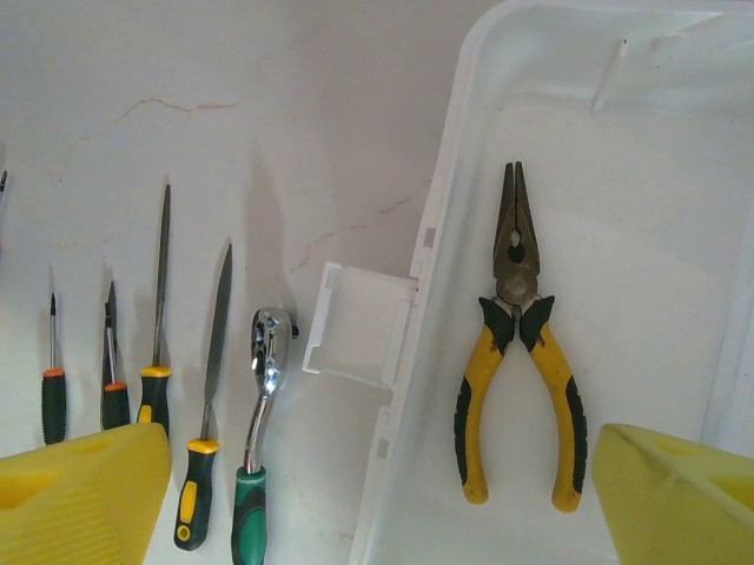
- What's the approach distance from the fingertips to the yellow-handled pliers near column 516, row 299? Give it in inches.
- about 4.8 in
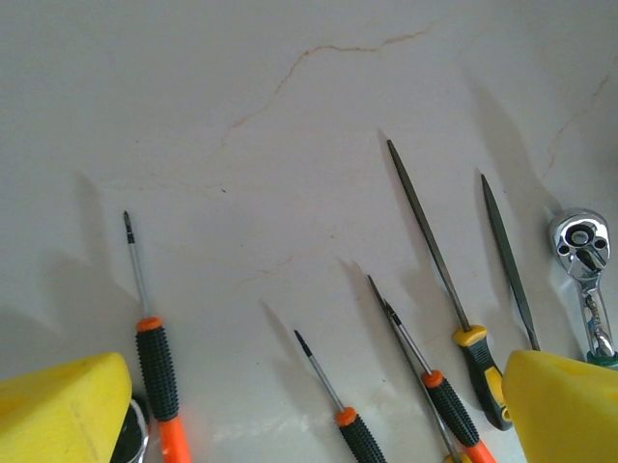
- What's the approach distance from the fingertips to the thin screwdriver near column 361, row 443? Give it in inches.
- about 2.2 in
